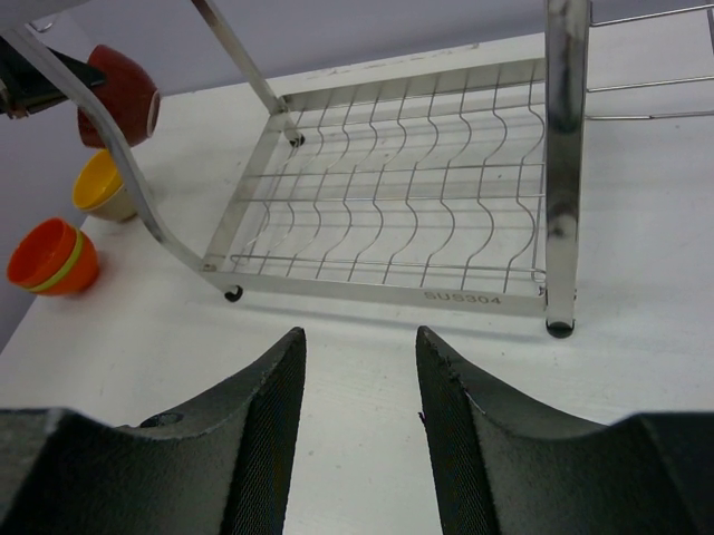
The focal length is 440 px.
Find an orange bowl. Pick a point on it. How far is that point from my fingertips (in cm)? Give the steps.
Where the fingertips would meet: pixel (361, 327), depth ≈ 14.9 cm
Orange bowl: pixel (46, 247), depth ≈ 68.4 cm
Ahead = object depth - fingertip depth = 68.4 - 14.9 = 53.5 cm
Right of the fingertips ≈ -50.3 cm
Down from the fingertips ≈ -6.0 cm
Distance = sqrt(ahead^2 + right^2 + down^2) = sqrt(53.5^2 + (-50.3)^2 + (-6.0)^2) = 73.7 cm
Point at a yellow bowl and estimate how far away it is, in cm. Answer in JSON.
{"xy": [97, 183], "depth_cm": 72.6}
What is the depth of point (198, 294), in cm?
56.9
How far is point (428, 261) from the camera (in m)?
0.474
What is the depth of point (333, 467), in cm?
40.3
